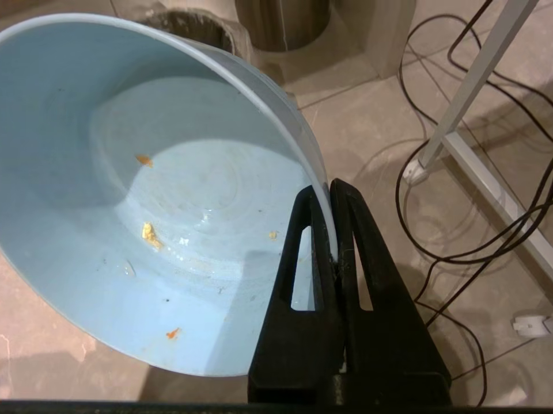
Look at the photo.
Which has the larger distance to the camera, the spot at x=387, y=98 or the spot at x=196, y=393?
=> The spot at x=387, y=98
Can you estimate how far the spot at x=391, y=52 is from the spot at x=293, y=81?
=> 22.2 centimetres
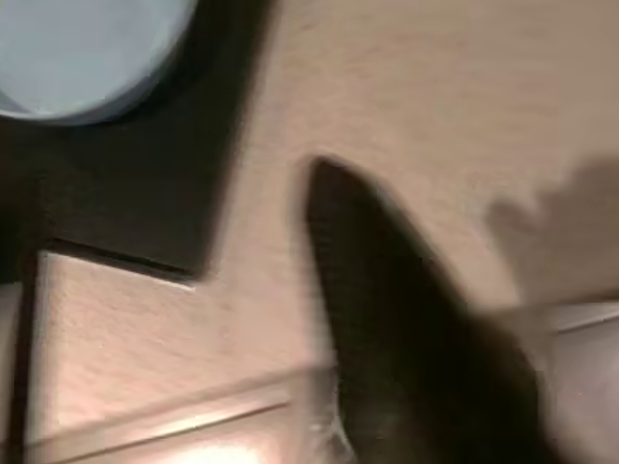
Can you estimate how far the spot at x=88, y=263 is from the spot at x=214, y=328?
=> 6.1 centimetres
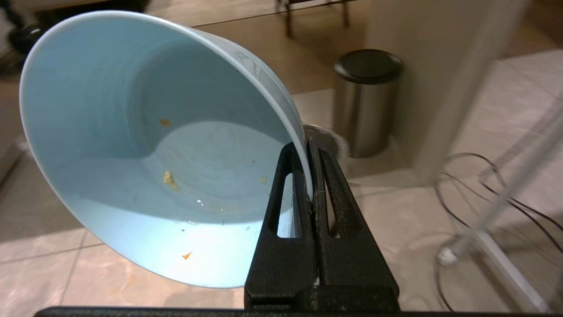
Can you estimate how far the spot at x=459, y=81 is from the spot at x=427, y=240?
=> 43.2 centimetres
